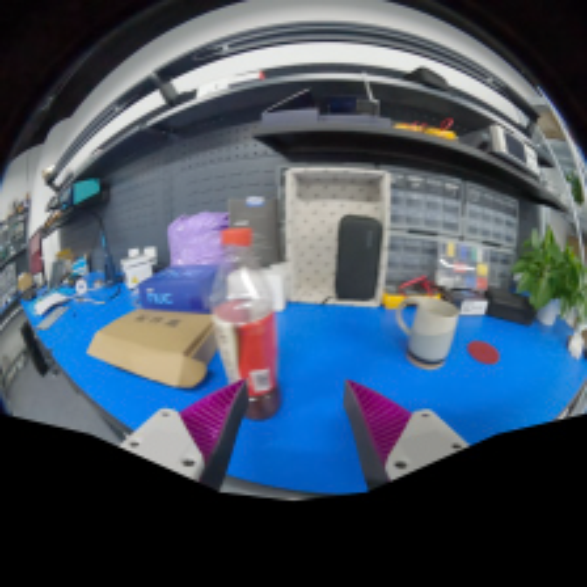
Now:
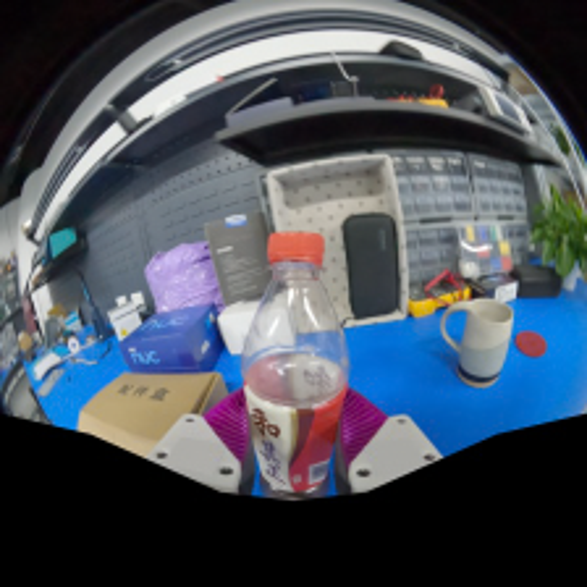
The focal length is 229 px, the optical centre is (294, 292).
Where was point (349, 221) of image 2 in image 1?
[346, 219]
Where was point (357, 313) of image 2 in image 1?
[339, 294]
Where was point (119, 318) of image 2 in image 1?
[131, 267]
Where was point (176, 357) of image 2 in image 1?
[188, 301]
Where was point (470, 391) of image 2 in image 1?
[412, 368]
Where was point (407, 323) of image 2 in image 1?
[378, 311]
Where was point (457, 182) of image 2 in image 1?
[449, 204]
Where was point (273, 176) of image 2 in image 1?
[291, 173]
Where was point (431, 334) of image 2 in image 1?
[394, 322]
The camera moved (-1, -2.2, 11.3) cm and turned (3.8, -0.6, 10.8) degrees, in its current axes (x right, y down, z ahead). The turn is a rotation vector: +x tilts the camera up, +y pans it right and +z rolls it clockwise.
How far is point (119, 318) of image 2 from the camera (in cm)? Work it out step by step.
Same point in image 1: (131, 267)
Lens distortion: too large to triangulate
Estimated depth: about 67.3 cm
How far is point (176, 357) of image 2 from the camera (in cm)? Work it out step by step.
Same point in image 1: (188, 301)
Lens distortion: too large to triangulate
Estimated depth: about 36.7 cm
